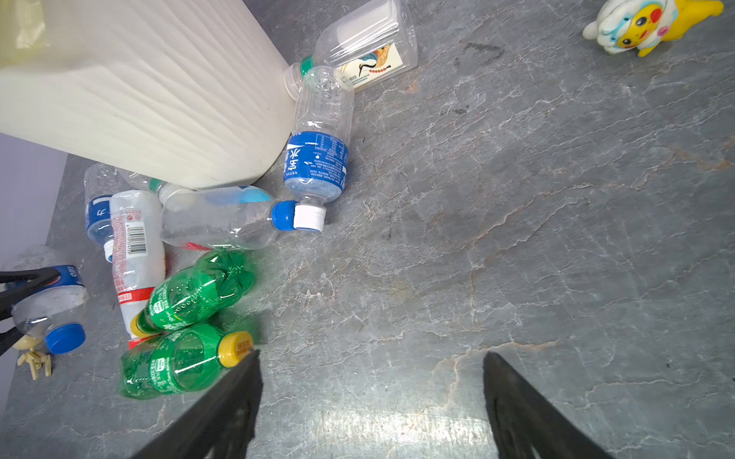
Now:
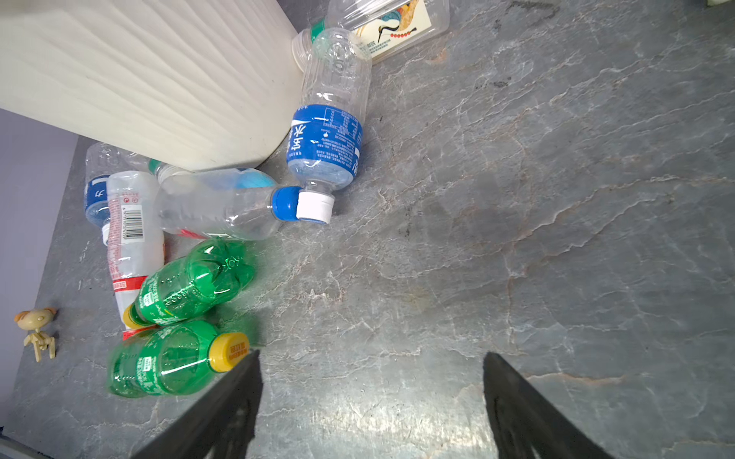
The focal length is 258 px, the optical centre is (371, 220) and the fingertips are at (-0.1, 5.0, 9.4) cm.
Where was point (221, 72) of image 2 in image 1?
[225, 105]
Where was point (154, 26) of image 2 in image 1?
[171, 71]
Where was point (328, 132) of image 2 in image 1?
[320, 154]
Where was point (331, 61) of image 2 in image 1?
[320, 93]
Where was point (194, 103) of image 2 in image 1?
[201, 131]
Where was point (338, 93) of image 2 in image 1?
[327, 121]
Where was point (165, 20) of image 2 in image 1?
[180, 66]
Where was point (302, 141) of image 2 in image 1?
[298, 163]
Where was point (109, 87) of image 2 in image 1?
[132, 122]
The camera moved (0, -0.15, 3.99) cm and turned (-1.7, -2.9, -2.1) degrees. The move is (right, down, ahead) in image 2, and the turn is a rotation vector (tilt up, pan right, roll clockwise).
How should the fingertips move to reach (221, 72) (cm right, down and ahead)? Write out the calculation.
In image 1: (225, 105)
Lens distortion: small
Without the rotation = (225, 105) rotated by (1.7, 2.9, 2.1) degrees = (244, 94)
Parallax in x = 244 - 221 = 23 px
Pixels from centre = 244 - 371 = -127 px
Depth = (focal length × move right - pixels from centre × move ahead) / parallax = (258 × 0 - (-127) × 3.99) / 23 = (0 - (-506.73)) / 23 = 506.73 / 23 = 22.0 cm
Right of the camera ≈ -12.8 cm
Down from the camera ≈ -11.9 cm
From the fingertips = (right, down, depth) - fingertips = (-12.8, -11.9, 22.0) - (-0.1, 5.0, 9.4) = (-12.7, -16.9, 12.6) cm
Between the fingers? no
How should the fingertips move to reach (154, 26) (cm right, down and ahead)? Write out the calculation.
In image 1: (171, 71)
Lens distortion: small
Without the rotation = (171, 71) rotated by (1.7, 2.9, 2.1) degrees = (193, 59)
Parallax in x = 193 - 154 = 39 px
Pixels from centre = 193 - 371 = -178 px
Depth = (focal length × move right - pixels from centre × move ahead) / parallax = (258 × 0 - (-178) × 3.99) / 39 = (0 - (-710.22)) / 39 = 710.22 / 39 = 18.2 cm
Right of the camera ≈ -15.4 cm
Down from the camera ≈ -12.9 cm
From the fingertips = (right, down, depth) - fingertips = (-15.4, -12.9, 18.2) - (-0.1, 5.0, 9.4) = (-15.3, -17.9, 8.8) cm
Between the fingers? no
